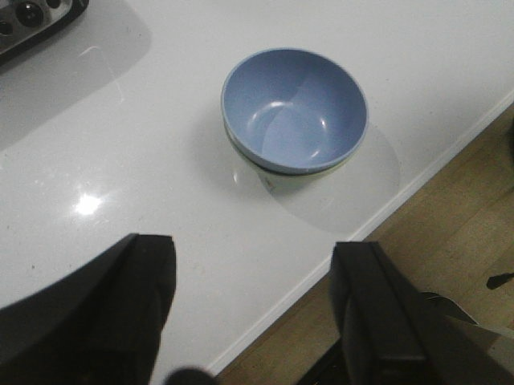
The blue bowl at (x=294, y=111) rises 8.1 cm from the tabletop.
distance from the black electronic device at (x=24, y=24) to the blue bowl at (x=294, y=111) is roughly 31.8 cm
